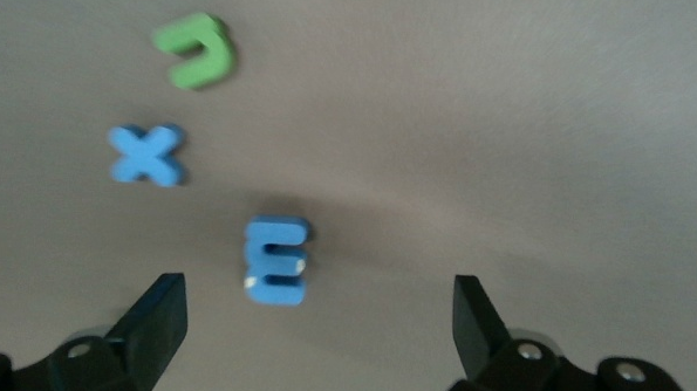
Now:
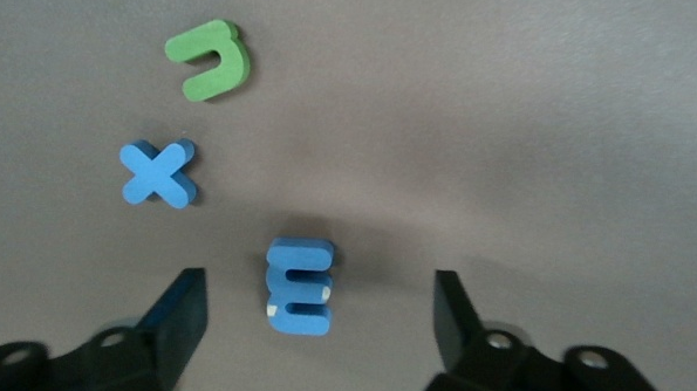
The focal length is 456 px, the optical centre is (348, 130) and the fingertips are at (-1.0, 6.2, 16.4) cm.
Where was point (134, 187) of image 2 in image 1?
[122, 167]
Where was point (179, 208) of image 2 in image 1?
[165, 188]
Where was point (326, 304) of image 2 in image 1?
[300, 276]
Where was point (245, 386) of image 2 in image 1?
[223, 354]
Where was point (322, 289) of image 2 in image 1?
[297, 262]
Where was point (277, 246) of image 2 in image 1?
[254, 222]
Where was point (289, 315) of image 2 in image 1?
[266, 286]
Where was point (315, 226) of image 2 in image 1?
[291, 204]
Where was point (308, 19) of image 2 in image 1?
[287, 16]
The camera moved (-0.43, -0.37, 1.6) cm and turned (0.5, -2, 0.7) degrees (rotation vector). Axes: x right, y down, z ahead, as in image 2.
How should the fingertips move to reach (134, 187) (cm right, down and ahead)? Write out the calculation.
Same point in image 1: (122, 167)
Lens distortion: small
With the camera's turn undone = (122, 167) rotated by (-0.5, 2, -0.7) degrees = (142, 173)
Parallax in y = 173 - 187 = -14 px
Pixels from centre = 173 - 130 = 43 px
Depth = (focal length · move down - pixels from centre · move ahead) / parallax = (456 · (-0.37) - 43 · 1.6) / (-14) = (-168.72 - 68.8) / (-14) = -237.52 / (-14) = 17.0 cm
Right of the camera = (x - centre x) · depth / focal length = (134 - 348) · 17.0 / 456 = -8.0 cm
Down from the camera = (y - centre y) · depth / focal length = (187 - 130) · 17.0 / 456 = 2.1 cm
Offset = (right, down, depth) - fingertips = (-8.0, 2.1, 17.0) - (-1.0, 6.2, 16.4) = (-7.0, -4.1, 0.6) cm
Between the fingers? no
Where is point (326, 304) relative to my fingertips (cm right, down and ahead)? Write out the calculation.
Same point in image 1: (300, 276)
Lens distortion: small
With the camera's turn undone = (300, 276) rotated by (-0.5, 2, -0.7) degrees = (318, 280)
Parallax in y = 280 - 304 = -24 px
Pixels from centre = 280 - 130 = 150 px
Depth = (focal length · move down - pixels from centre · move ahead) / parallax = (456 · (-0.37) - 150 · 1.6) / (-24) = (-168.72 - 240) / (-24) = -408.72 / (-24) = 17.0 cm
Right of the camera = (x - centre x) · depth / focal length = (326 - 348) · 17.0 / 456 = -0.8 cm
Down from the camera = (y - centre y) · depth / focal length = (304 - 130) · 17.0 / 456 = 6.5 cm
Offset = (right, down, depth) - fingertips = (-0.8, 6.5, 17.0) - (-1.0, 6.2, 16.4) = (0.2, 0.3, 0.6) cm
Between the fingers? maybe
